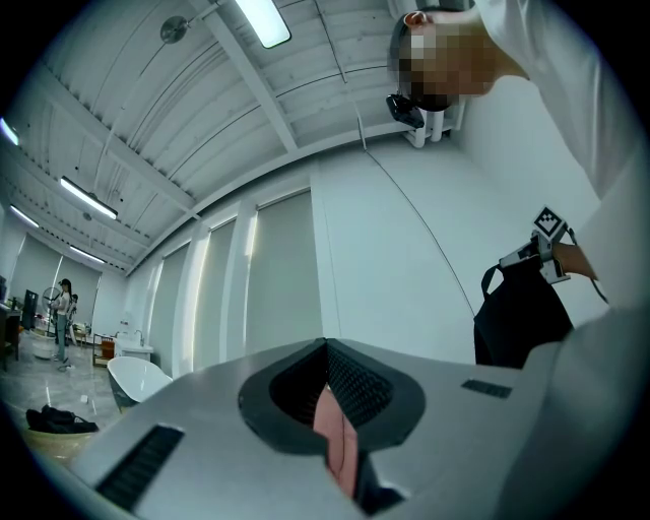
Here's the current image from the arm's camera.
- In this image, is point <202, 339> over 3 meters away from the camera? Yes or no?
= no
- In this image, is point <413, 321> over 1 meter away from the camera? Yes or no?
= no
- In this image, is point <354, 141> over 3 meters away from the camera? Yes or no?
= no
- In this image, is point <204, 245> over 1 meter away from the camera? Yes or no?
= yes
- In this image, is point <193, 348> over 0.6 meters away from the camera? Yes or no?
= yes
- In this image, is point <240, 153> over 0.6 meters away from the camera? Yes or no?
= yes
